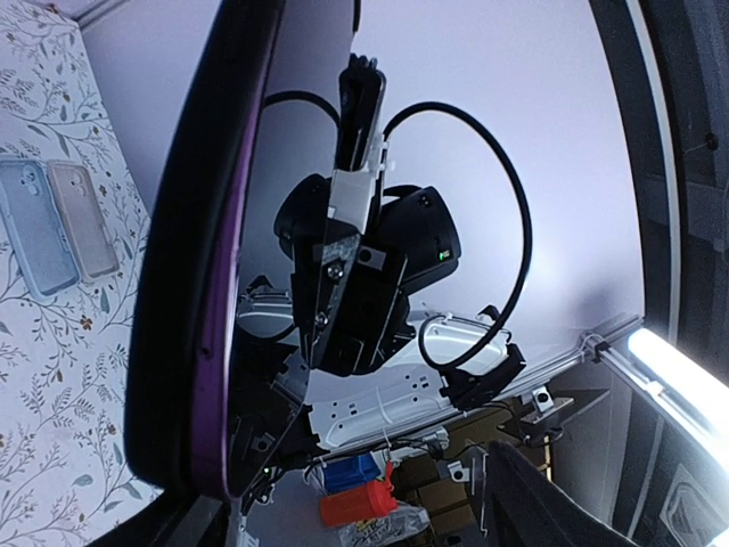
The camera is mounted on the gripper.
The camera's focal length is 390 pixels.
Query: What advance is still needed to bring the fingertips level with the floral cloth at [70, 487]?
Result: 64 millimetres
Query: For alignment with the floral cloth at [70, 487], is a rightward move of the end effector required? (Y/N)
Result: N
